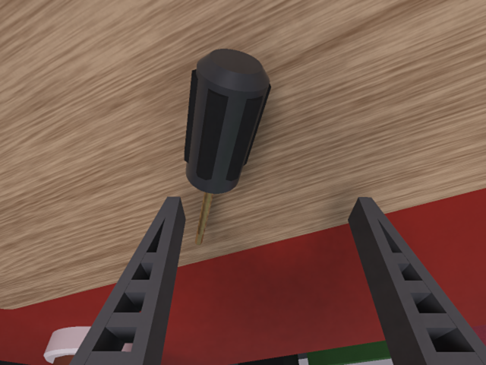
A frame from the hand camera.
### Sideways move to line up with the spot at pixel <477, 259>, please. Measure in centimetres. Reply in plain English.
For the fingers to line up with the spot at pixel <477, 259>, the hand should shift 15.2 cm to the right.

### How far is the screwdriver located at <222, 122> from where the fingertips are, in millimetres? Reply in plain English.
The gap from the gripper tips to the screwdriver located at <222, 122> is around 44 mm.

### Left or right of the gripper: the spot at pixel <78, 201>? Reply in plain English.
In this image, the spot at pixel <78, 201> sits on the gripper's left.

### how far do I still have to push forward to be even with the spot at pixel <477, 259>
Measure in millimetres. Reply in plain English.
The axial distance from the jaws to the spot at pixel <477, 259> is 25 mm.

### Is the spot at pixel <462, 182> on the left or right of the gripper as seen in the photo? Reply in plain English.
Relative to the end effector, the spot at pixel <462, 182> falls on the right.

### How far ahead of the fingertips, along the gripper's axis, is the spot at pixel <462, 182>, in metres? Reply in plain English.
To be level with the spot at pixel <462, 182>, the gripper must still advance 0.021 m.

